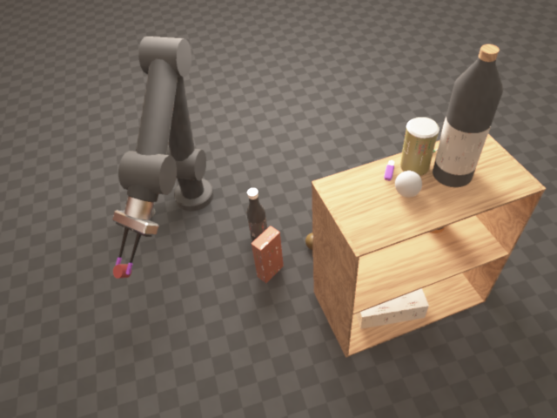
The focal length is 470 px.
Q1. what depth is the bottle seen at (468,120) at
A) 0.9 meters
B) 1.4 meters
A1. A

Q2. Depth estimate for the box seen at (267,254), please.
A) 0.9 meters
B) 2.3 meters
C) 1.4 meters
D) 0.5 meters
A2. C

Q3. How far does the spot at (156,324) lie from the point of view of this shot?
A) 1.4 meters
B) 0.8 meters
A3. A

